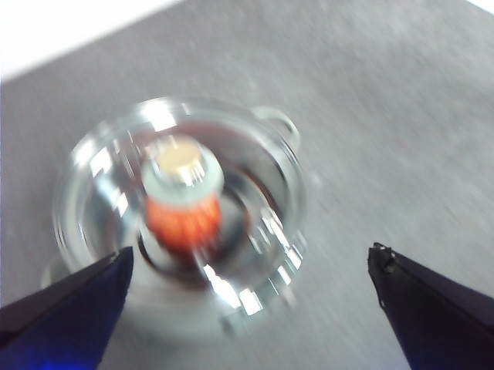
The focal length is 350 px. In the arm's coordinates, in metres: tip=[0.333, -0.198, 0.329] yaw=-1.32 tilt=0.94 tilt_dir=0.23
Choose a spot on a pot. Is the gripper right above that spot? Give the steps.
Pot: pixel (107, 218)
Spot straight below the gripper: (245, 364)
Offset right in the picture ≈ -0.151 m
Offset up in the picture ≈ 0.129 m
Picture right, in the arm's axes = (cos(yaw), sin(yaw)) = (cos(-1.32), sin(-1.32)) = (0.248, -0.969)
Picture up, in the arm's axes = (-sin(yaw), cos(yaw)) = (0.969, 0.248)
Move = offset right · picture right + offset up · picture up = -0.151 · (0.248, -0.969) + 0.129 · (0.969, 0.248) = (0.088, 0.178) m
Target = tip + move = (0.333, -0.198) + (0.088, 0.178) = (0.421, -0.020) m
Distance to move = √(0.088² + 0.178²) = 0.199 m
Lined up (within 0.02 m)? 0.199 ≥ 0.02, so no
